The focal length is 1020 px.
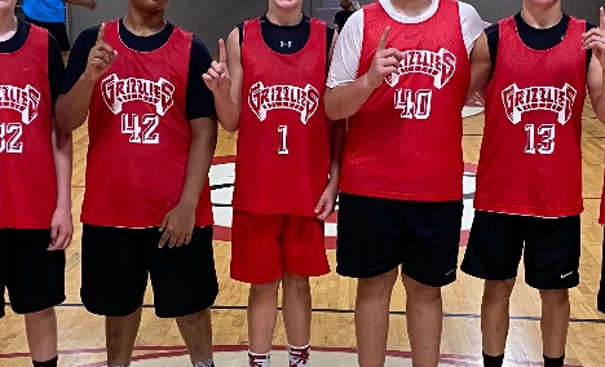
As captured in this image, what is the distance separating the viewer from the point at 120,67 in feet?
10.4

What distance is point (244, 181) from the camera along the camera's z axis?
3.30 metres

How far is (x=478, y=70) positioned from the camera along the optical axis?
10.5ft

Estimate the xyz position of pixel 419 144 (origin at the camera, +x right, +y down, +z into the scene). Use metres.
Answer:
(0.37, -0.12, 3.16)

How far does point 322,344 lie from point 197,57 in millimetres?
1472

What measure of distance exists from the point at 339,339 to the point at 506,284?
1115 mm

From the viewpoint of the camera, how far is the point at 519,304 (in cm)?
470

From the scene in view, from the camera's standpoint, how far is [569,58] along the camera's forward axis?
3.11 metres

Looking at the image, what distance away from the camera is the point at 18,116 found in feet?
10.1

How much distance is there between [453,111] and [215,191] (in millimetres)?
3682

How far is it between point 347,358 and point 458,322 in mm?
697

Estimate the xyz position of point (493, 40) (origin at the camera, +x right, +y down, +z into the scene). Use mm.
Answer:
(601, -451, 3178)

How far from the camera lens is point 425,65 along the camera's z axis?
10.3 ft

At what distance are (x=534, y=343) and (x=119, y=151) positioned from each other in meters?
1.98

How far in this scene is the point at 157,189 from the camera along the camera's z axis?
10.5 ft

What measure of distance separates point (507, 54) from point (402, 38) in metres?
0.33

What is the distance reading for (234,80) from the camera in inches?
129

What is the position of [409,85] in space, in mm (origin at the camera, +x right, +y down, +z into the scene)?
(331, -303, 3138)
